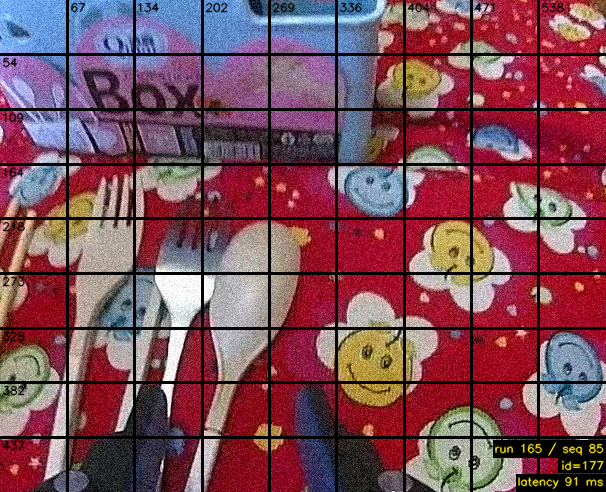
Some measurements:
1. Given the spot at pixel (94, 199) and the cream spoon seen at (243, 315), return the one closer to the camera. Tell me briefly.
The cream spoon seen at (243, 315), I think.
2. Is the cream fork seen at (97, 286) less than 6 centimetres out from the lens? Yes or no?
no
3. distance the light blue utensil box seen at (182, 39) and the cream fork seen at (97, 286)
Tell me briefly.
Straight line: 9.7 centimetres.
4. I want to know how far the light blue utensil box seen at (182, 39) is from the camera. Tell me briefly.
The depth is 15.1 centimetres.
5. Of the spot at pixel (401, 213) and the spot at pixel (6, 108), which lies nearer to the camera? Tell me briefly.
Looks like the spot at pixel (401, 213).
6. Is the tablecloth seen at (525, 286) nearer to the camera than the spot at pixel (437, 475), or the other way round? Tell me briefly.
Pretty sure it's the spot at pixel (437, 475).
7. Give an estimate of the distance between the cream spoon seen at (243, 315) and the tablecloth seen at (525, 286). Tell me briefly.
Roughly 10.5 centimetres in a straight line.
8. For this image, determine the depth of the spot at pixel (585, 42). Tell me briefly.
26.2 centimetres or so.
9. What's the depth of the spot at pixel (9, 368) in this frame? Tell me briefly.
Close to 14.5 centimetres.
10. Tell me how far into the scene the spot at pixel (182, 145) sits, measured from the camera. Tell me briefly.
It's roughly 20.0 centimetres from the lens.
